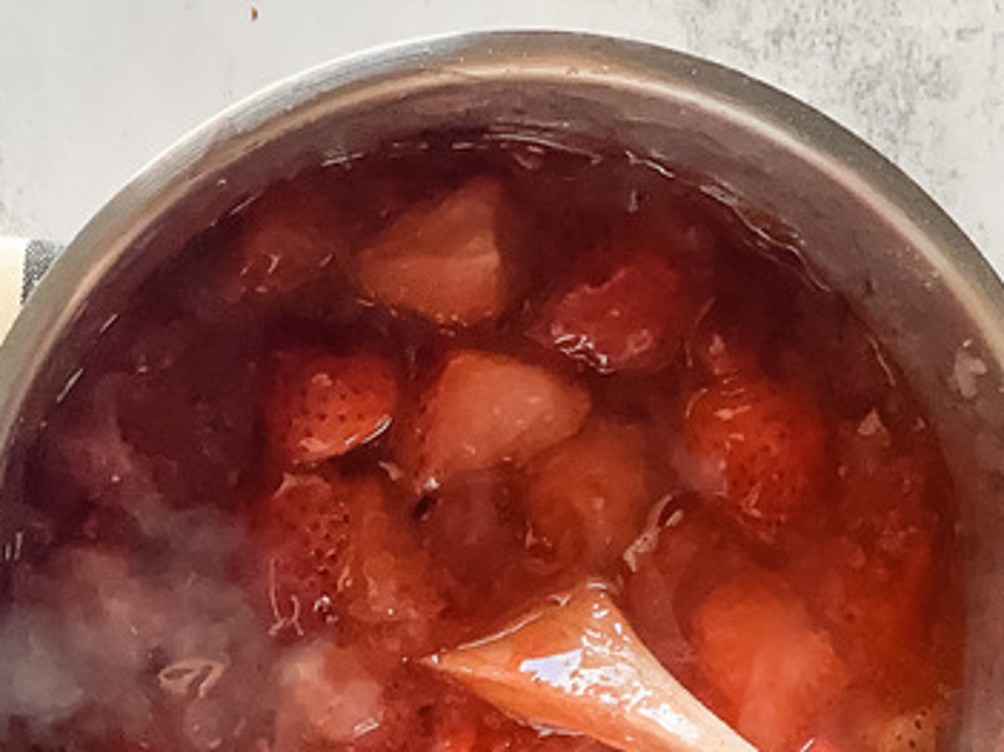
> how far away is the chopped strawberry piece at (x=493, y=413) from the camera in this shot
That's 44.9 cm.
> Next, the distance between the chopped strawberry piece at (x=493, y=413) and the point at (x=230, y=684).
It comes to 6.1 cm.
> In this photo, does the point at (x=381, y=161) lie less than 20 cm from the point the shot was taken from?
no
